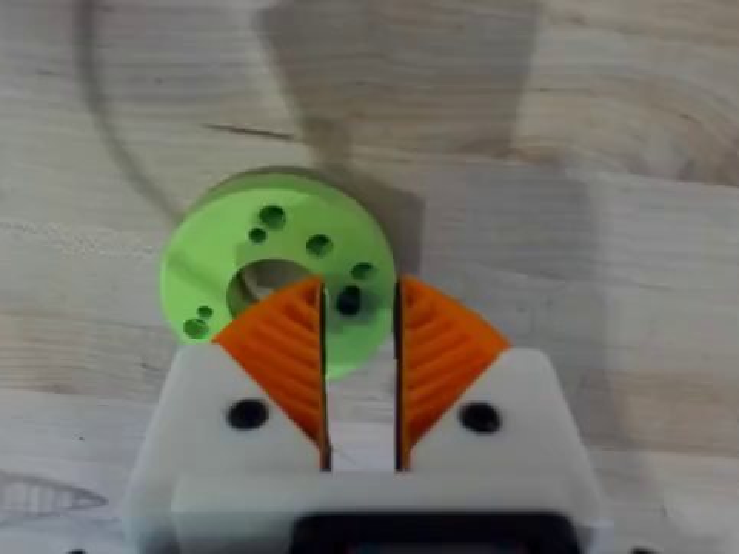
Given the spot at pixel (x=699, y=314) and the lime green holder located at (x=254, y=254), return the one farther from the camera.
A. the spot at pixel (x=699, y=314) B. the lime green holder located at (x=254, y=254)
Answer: A
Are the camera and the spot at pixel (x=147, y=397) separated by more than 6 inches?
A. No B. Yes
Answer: B
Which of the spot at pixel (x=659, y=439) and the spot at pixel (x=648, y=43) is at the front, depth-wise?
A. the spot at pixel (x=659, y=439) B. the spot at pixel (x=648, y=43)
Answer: B
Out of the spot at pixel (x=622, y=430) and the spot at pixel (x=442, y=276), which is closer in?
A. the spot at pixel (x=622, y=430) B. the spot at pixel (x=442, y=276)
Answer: B
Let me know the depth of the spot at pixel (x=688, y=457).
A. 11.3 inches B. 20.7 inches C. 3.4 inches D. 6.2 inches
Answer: A
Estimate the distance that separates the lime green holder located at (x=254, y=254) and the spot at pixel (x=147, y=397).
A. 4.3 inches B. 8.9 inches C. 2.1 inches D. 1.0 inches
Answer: A
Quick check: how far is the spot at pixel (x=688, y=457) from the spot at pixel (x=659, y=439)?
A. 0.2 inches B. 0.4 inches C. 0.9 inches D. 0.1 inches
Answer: C
